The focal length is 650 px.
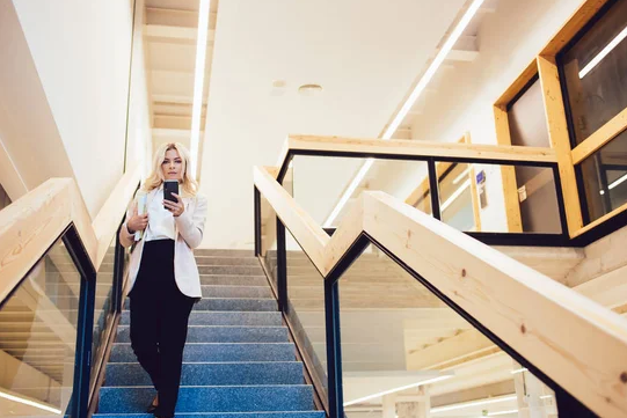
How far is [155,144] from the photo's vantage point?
11.7 meters

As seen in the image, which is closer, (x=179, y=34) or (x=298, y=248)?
(x=298, y=248)

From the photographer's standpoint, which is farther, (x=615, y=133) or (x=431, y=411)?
(x=615, y=133)

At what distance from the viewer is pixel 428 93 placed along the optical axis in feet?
31.7

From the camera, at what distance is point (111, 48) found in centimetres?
515

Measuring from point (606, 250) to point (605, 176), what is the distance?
0.69 meters

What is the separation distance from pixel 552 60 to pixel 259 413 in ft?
16.6

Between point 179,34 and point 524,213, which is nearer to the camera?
point 524,213

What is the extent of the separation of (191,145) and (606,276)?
6.67m

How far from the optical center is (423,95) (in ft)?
32.0

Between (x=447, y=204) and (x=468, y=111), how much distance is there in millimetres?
3068

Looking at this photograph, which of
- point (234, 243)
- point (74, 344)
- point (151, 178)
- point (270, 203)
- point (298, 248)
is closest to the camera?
point (74, 344)

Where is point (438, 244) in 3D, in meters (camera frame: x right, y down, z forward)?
(0.34, 0.10, 1.77)

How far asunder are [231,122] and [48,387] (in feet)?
23.8

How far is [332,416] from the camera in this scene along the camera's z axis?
3.01m

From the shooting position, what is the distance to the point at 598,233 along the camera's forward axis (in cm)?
536

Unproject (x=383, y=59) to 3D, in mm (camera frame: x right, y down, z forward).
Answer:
(783, -1683, 7358)

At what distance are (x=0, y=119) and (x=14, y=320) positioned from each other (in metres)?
1.88

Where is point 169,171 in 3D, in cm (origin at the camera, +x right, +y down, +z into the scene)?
(-67, -17, 305)

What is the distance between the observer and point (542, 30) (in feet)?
21.9

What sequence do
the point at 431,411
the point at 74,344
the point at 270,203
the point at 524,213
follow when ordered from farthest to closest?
1. the point at 524,213
2. the point at 270,203
3. the point at 74,344
4. the point at 431,411

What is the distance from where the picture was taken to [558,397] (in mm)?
1140

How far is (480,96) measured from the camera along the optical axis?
8.15 m
